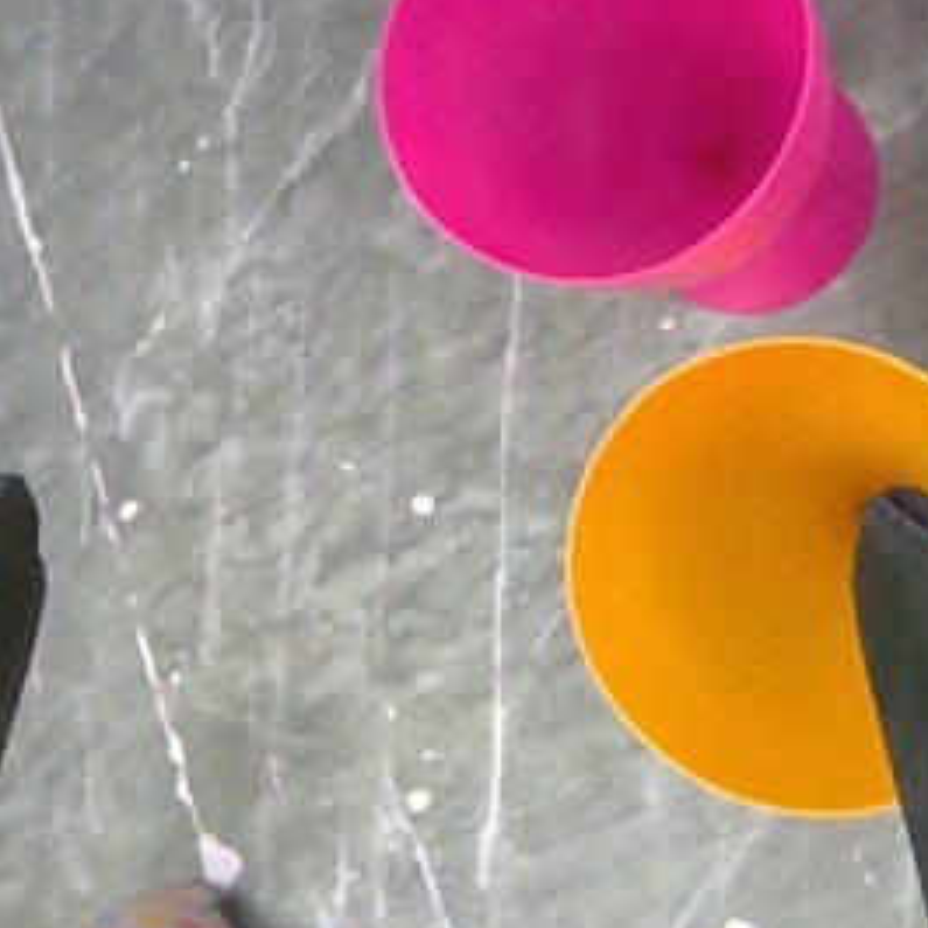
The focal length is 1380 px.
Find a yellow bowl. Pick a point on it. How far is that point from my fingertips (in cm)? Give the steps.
Where the fingertips would meet: at (470, 503), depth ≈ 14.9 cm
Yellow bowl: at (726, 488), depth ≈ 27.8 cm
Forward = object depth - fingertip depth = 27.8 - 14.9 = 12.9 cm
Right of the fingertips ≈ 4.9 cm
Down from the fingertips ≈ 1.2 cm
Straight-line distance = √(forward² + right² + down²) = √(12.9² + 4.9² + 1.2²) = 13.9 cm
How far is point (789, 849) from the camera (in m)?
0.398
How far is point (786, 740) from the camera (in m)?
0.252
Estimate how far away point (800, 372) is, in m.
0.249
